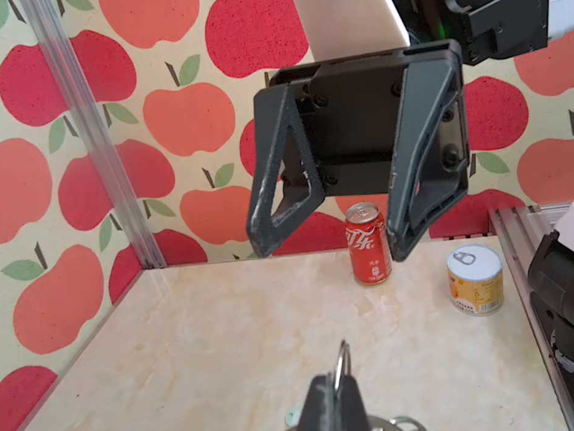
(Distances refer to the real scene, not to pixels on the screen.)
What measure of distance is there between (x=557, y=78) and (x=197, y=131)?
0.650m

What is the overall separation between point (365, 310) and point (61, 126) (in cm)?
63.1

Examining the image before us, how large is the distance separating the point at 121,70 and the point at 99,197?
0.244m

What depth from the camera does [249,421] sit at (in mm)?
561

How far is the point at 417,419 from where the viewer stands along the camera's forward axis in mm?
492

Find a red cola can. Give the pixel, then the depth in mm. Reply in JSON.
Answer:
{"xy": [367, 245], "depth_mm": 652}

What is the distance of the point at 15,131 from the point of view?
724 millimetres

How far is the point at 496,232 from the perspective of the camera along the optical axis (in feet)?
2.296

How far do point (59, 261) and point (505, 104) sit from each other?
0.816m

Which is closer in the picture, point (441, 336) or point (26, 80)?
point (441, 336)

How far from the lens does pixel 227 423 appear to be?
569mm

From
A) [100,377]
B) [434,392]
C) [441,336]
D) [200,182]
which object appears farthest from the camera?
[200,182]

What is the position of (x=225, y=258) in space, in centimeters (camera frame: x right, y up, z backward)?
(-13.2, -8.2, -96.1)

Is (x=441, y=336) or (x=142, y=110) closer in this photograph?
(x=441, y=336)

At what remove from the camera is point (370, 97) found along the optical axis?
0.184 metres

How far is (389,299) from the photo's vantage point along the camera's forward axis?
654 millimetres

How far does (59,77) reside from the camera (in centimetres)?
79.3

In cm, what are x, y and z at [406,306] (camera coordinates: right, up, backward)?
(18.5, -12.6, -63.0)
